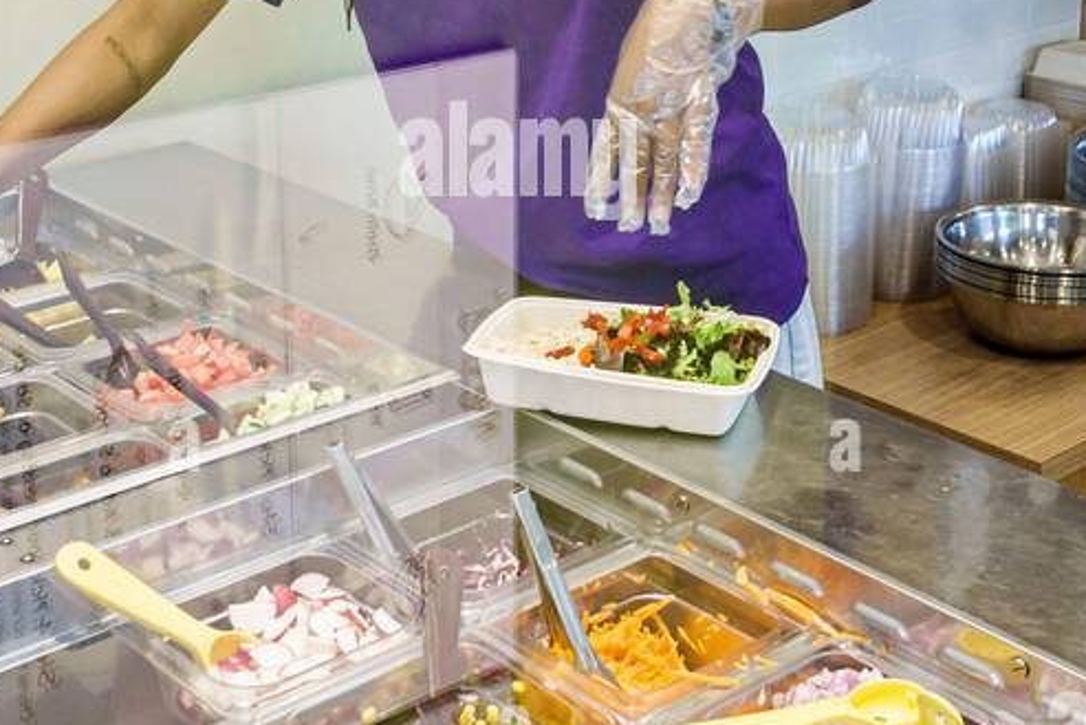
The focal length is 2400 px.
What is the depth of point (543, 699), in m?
1.371
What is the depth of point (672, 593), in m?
1.489
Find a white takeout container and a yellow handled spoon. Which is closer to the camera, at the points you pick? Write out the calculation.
White takeout container: at (593, 384), depth ≈ 167.1 cm
Yellow handled spoon: at (800, 719), depth ≈ 129.3 cm
Compare the depths: 129.3 < 167.1
Closer to the camera: yellow handled spoon
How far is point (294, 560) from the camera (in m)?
1.497
